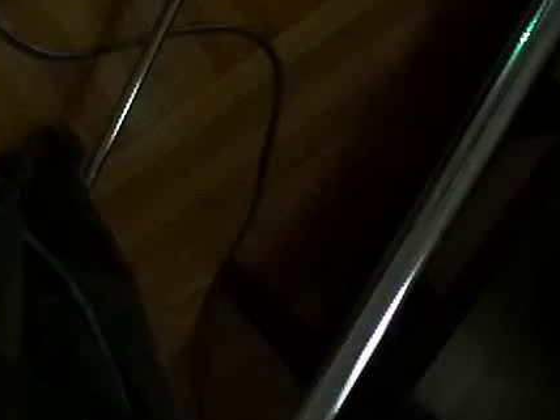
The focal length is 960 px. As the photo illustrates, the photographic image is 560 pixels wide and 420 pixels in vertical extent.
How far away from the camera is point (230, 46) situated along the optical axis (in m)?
1.384

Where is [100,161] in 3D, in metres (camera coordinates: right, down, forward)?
(-0.241, -0.065, 1.271)

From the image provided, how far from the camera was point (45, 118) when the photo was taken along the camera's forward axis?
1.311 m

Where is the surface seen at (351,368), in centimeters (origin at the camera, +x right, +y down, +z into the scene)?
(3.8, 9.1, 57.9)

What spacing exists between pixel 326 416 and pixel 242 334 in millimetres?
1026

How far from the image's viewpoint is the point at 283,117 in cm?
146.7

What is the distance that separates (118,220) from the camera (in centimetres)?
141.2

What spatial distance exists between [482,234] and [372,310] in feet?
2.281

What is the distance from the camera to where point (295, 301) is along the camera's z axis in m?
1.598

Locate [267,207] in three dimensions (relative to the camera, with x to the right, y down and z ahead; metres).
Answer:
(-0.023, -0.005, 1.520)

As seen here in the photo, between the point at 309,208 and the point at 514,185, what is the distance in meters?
0.377

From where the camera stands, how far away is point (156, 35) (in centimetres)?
122.8

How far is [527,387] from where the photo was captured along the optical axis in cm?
126.8

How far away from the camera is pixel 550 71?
140.4 cm

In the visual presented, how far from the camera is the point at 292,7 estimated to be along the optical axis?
140.3cm

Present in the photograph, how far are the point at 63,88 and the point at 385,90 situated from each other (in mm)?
508

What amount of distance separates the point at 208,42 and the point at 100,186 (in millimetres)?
260
